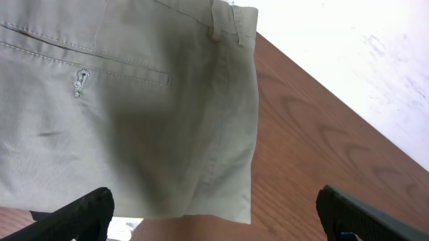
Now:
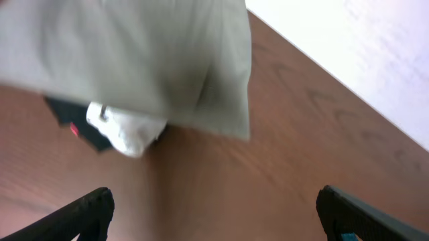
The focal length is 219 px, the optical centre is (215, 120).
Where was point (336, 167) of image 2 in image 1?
hidden
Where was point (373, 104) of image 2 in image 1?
[387, 135]
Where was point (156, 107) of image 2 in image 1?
[143, 210]
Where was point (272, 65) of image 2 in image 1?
[281, 98]
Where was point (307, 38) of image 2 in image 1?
[322, 67]
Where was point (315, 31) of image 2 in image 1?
[332, 62]
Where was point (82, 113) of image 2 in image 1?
hidden
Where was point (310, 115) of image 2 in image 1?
[319, 153]
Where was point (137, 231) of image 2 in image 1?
out of view
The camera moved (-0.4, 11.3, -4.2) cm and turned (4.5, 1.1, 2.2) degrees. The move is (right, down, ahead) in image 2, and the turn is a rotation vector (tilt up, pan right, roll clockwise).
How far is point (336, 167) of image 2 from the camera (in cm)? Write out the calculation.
Match in image 1: hidden, so can't triangulate
Estimated depth ~ 50.7 cm
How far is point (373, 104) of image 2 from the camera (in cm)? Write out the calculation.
Match in image 1: (387, 135)
Lens distortion: small
With the camera's turn undone = (387, 135) rotated by (-4.5, -1.1, -2.2) degrees = (382, 146)
Shift in y = 146 - 104 = 42 px
Pixels from centre = 146 - 120 = 26 px
Depth = (focal length * move down - pixels from centre * move ahead) / shift = (219 * 11.3 - 26 * (-4.2)) / 42 = (2474.7 - (-109.2)) / 42 = 2583.9 / 42 = 61.5 cm
